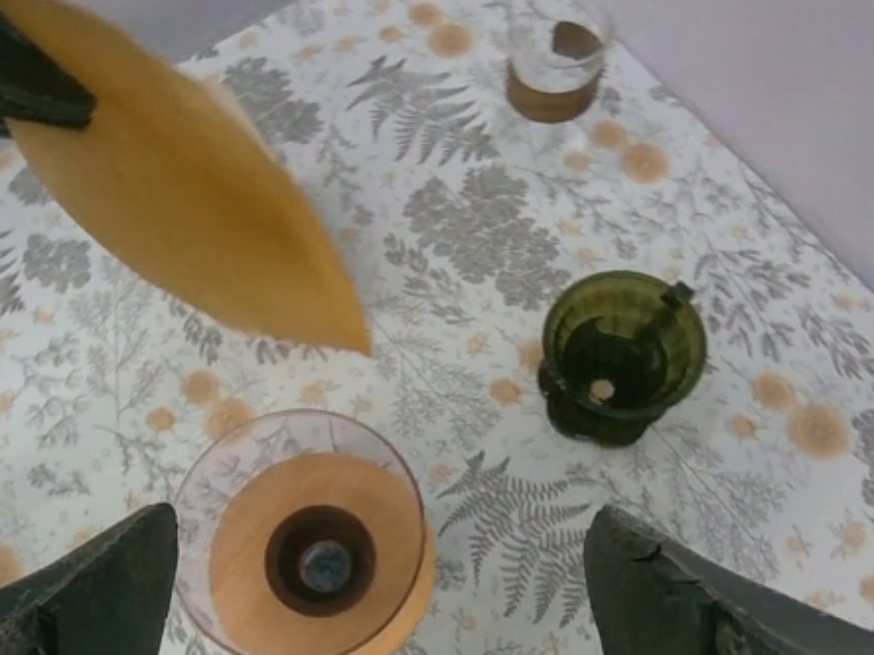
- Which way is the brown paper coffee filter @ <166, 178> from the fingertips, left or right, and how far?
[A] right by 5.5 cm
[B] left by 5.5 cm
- B
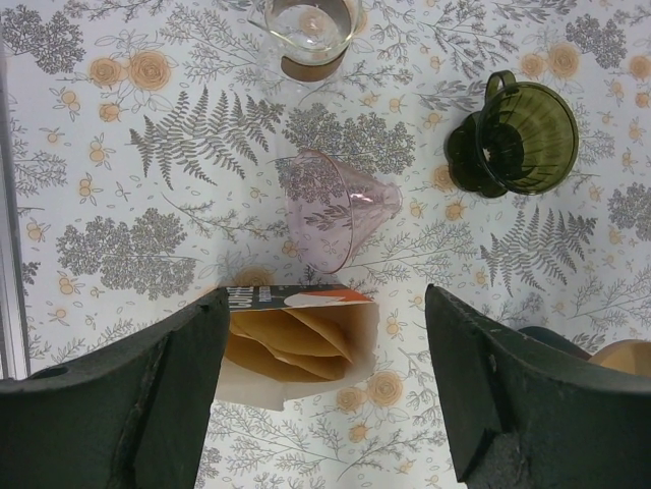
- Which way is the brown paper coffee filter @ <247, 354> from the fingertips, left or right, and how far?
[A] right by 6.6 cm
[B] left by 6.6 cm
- B
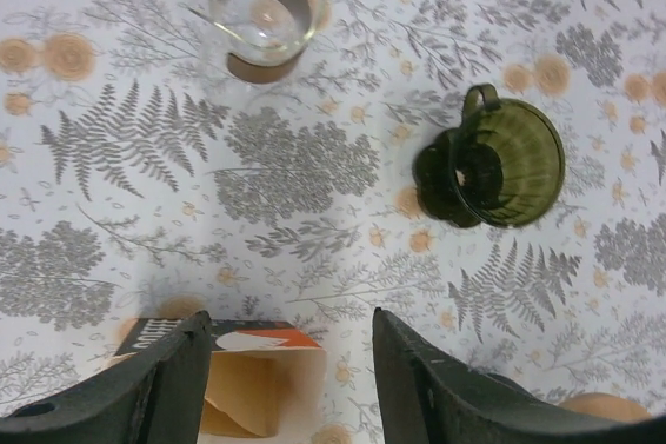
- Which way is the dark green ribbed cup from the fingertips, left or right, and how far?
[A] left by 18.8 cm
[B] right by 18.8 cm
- B
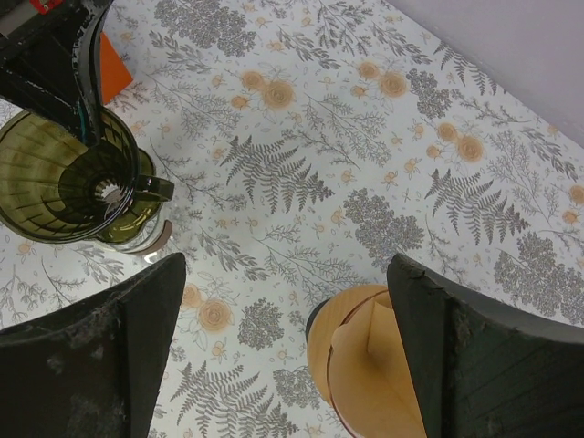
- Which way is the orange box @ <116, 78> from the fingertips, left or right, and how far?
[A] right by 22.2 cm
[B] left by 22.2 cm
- B
